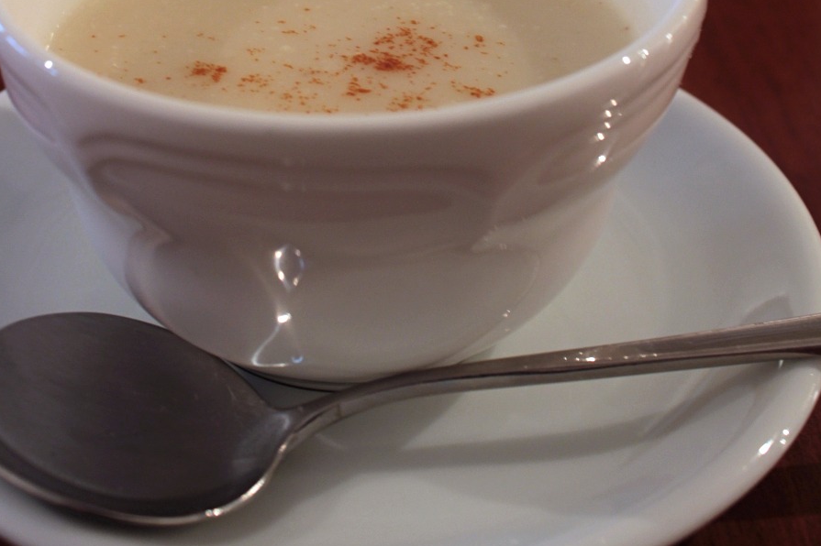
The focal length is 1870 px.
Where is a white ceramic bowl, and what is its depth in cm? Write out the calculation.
Pixel: (342, 182)
Endpoints: (14, 100), (677, 82)
Size in pixels = √((677 − 14)² + (100 − 82)²) = 663 px
True size ≈ 10.5 cm
Distance from the camera = focal length × true size / size in pixels = 1870 × 10.5 / 663 = 29.6 cm
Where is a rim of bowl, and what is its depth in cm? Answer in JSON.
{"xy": [358, 121], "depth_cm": 26.7}
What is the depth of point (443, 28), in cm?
35.3
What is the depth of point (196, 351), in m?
0.30
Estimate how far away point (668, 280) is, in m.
0.33
